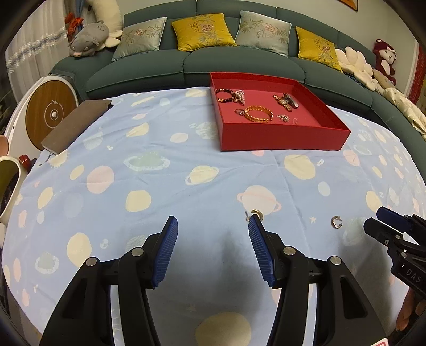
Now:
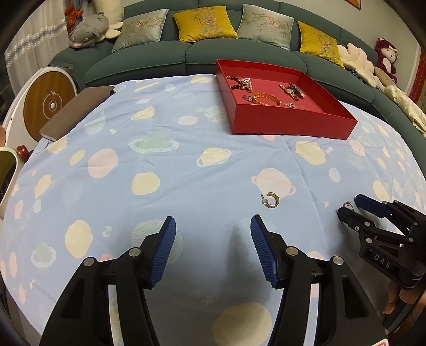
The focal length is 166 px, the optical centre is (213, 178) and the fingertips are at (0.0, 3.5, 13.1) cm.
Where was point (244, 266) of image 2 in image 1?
[230, 277]
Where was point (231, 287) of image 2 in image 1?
[217, 296]
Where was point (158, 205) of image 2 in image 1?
[149, 220]
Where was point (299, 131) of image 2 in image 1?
[289, 145]
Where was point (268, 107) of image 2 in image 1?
[255, 124]
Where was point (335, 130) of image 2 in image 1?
[327, 142]
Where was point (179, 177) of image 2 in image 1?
[169, 195]
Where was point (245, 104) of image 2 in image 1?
[231, 122]
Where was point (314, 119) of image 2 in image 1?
[305, 133]
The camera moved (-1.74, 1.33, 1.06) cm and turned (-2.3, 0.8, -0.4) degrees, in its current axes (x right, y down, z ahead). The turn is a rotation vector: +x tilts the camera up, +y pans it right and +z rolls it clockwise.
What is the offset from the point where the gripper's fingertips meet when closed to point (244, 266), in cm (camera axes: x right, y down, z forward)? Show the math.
Match in image 1: (230, 277)
Lens distortion: too large to triangulate
Depth ≈ 13.0 cm
Right of the camera ≈ 2.7 cm
Down from the camera ≈ 7.7 cm
From the fingertips = (right, down, depth) − fingertips = (2.7, 7.7, 13.0) − (0.0, 3.5, 13.1) = (2.7, 4.2, -0.1) cm
Between the fingers? no
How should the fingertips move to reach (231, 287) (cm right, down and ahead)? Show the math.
Match in image 1: (217, 296)
Lens distortion: too large to triangulate
Depth ≈ 11.9 cm
Right of the camera ≈ 1.5 cm
Down from the camera ≈ 9.3 cm
From the fingertips = (right, down, depth) − fingertips = (1.5, 9.3, 11.9) − (0.0, 3.5, 13.1) = (1.5, 5.8, -1.2) cm
Between the fingers? no
